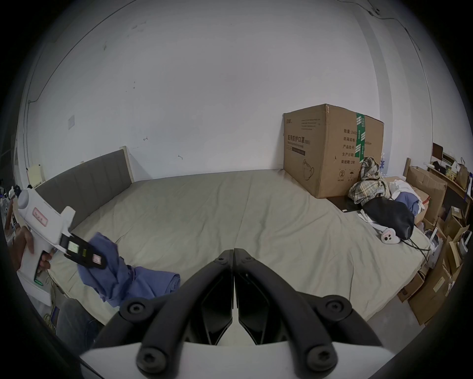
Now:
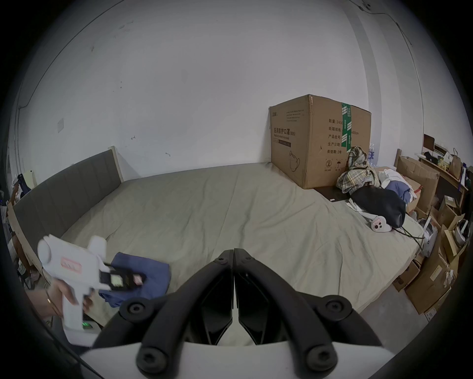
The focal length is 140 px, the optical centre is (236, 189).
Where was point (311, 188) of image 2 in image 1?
[323, 198]
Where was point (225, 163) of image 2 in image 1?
[237, 168]
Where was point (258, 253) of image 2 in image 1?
[274, 263]
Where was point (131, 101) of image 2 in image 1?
[144, 102]
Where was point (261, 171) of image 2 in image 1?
[274, 179]
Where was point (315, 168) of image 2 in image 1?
[329, 178]
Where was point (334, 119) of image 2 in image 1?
[349, 129]
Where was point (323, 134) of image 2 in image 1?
[338, 144]
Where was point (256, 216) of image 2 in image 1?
[271, 224]
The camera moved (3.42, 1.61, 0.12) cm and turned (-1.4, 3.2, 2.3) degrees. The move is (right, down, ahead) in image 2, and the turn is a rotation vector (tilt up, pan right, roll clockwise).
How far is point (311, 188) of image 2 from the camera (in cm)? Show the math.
Match in image 1: (323, 198)
Lens distortion: too large to triangulate
Depth ≈ 70.9 cm
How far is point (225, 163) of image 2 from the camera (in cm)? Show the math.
Match in image 1: (237, 168)
Lens distortion: small
With the camera's turn undone = (237, 168) rotated by (1.4, -3.2, -2.3) degrees = (228, 165)
Shift in x = 228 − 225 = 3 px, too small to triangulate
Depth ≈ 121.9 cm
